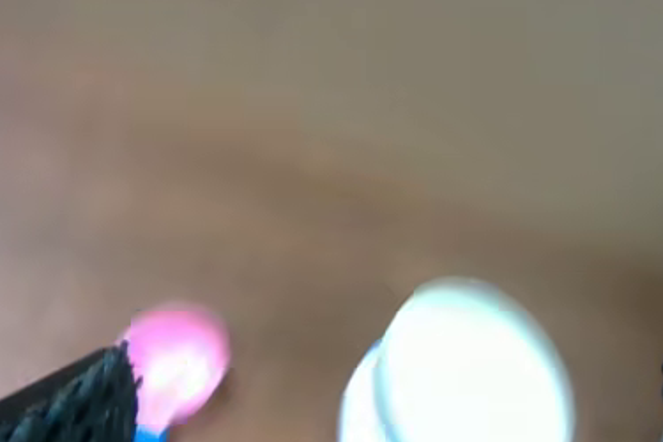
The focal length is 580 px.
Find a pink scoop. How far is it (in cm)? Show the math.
Position in the image: (175, 336)
Opposite edges: (169, 304), (188, 416)
Apparent size = sqrt((188 - 169)**2 + (416 - 304)**2) = 114 px
Real size ~ 9.0 cm
Depth = focal length * real size / apparent size = 580 * 9.0 / 114 = 45.8 cm
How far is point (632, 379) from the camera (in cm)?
67.3
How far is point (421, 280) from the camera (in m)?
0.62
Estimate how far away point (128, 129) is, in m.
0.56
